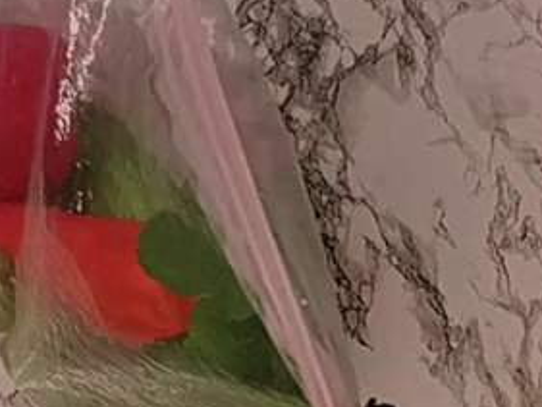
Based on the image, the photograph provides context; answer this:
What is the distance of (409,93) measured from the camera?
47.3 centimetres

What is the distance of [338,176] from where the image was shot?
0.440 metres

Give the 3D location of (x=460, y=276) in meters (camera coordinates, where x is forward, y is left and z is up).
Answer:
(0.420, -0.121, -0.049)

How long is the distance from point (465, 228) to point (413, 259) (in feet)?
0.146

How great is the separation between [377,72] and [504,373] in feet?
0.759

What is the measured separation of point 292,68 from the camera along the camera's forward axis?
1.545 ft

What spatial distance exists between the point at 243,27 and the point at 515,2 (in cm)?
23.6

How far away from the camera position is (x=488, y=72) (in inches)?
19.17

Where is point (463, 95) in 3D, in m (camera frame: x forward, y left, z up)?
(0.476, -0.144, 0.079)

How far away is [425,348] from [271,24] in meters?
0.257

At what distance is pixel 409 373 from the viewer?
1.286 feet

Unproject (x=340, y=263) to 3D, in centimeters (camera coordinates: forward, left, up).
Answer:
(41.7, -4.3, -3.8)

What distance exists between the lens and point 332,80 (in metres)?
0.469

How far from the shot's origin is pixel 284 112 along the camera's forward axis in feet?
1.493

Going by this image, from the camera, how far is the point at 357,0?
1.648 ft

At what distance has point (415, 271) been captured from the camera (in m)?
0.419
